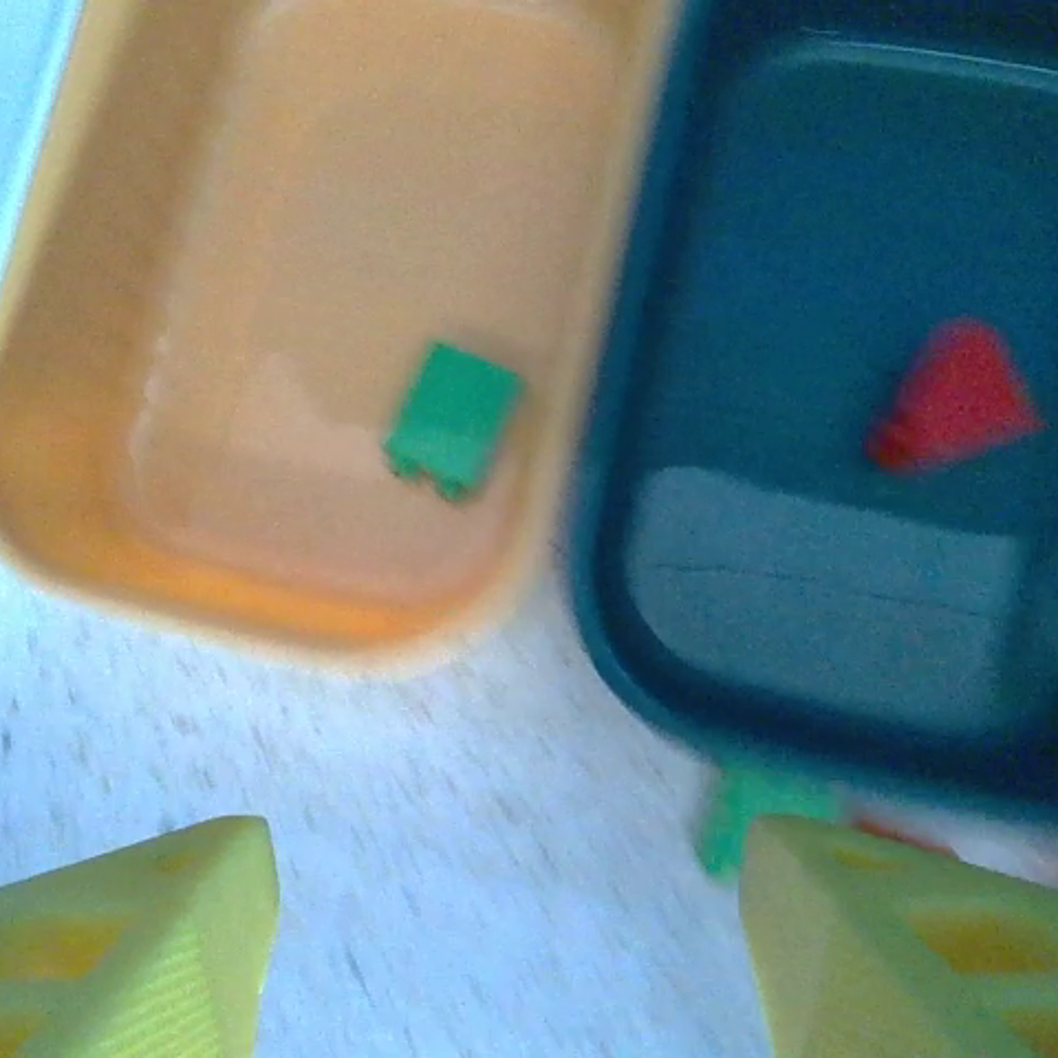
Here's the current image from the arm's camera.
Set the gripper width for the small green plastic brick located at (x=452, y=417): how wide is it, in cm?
3.4 cm
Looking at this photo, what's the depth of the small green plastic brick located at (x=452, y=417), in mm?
262 mm
